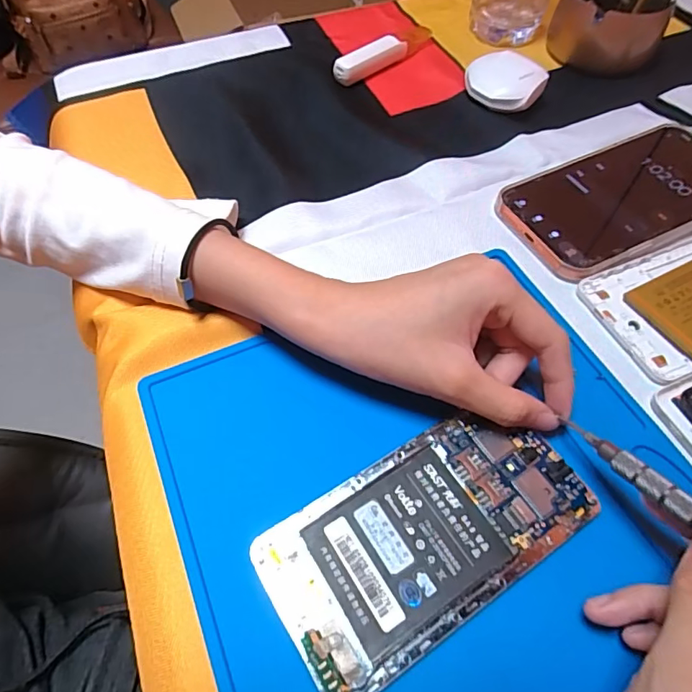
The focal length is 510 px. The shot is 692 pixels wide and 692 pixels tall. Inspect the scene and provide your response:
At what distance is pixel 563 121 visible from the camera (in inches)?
15.56

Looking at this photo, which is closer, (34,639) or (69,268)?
(69,268)

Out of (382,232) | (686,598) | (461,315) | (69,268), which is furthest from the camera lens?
(382,232)

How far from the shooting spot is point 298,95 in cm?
40.6

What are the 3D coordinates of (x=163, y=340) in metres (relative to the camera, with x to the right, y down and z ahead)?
(-0.099, -0.003, 0.271)

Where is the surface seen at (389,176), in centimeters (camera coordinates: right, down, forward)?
(3.0, -11.9, 35.3)

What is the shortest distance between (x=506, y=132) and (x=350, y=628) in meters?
0.342

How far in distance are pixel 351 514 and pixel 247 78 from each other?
0.371m

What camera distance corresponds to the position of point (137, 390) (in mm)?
260

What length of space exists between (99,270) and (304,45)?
0.306 m

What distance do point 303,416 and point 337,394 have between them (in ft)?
0.068

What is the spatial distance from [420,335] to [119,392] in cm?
15.6

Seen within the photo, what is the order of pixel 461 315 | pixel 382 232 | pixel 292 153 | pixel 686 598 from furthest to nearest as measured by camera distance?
pixel 292 153 > pixel 382 232 > pixel 461 315 > pixel 686 598

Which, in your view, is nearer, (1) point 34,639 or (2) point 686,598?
(2) point 686,598

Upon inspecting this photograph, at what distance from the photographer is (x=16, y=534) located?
0.435 metres

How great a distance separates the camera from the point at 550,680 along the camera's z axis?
0.204 meters

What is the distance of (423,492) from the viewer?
23.7 centimetres

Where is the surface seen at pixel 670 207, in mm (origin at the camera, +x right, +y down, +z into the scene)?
(206, -90, 333)

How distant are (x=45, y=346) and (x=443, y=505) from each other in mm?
1325

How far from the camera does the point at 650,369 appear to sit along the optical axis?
0.911 ft

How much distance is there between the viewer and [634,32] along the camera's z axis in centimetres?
41.3

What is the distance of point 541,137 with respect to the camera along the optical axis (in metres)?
0.384

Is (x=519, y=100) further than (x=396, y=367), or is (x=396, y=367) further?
(x=519, y=100)
